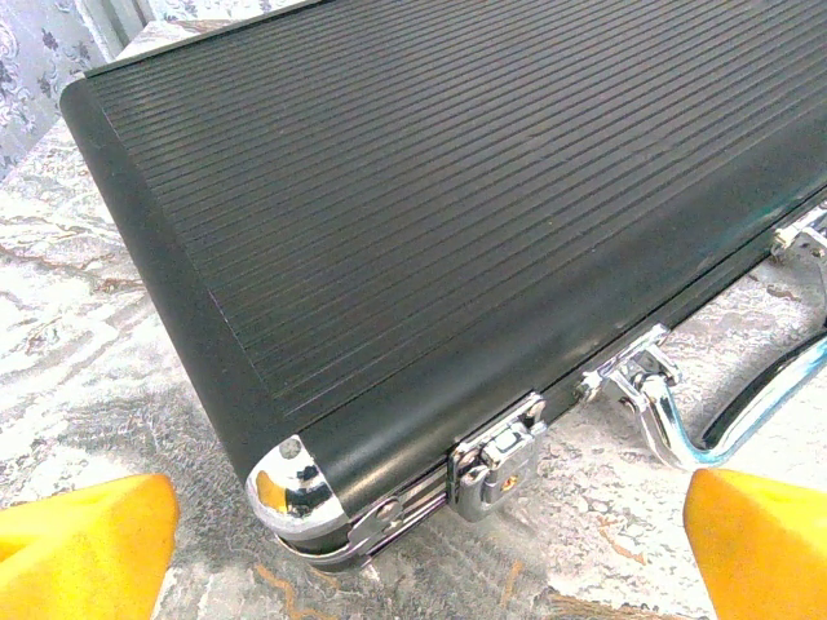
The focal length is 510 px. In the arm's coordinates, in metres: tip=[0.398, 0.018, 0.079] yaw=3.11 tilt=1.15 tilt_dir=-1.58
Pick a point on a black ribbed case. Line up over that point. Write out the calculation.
Black ribbed case: at (427, 220)
Spot straight below the gripper: (434, 580)
Gap right in the picture ≈ 0.000 m
Gap up in the picture ≈ 0.072 m
Picture right, in the arm's axes = (cos(yaw), sin(yaw)) = (cos(3.11), sin(3.11)) = (-1.000, 0.032)
Picture up, in the arm's axes = (-sin(yaw), cos(yaw)) = (-0.032, -1.000)
Move = gap right · picture right + gap up · picture up = 0.000 · (-1.000, 0.032) + 0.072 · (-0.032, -1.000) = (-0.002, -0.072) m
Target = tip + move = (0.398, 0.018) + (-0.002, -0.072) = (0.396, -0.054) m
Distance to move = √((-0.002)² + (-0.072)²) = 0.072 m
Lined up before the move (within 0.02 m)? 0.072 ≥ 0.02, so no
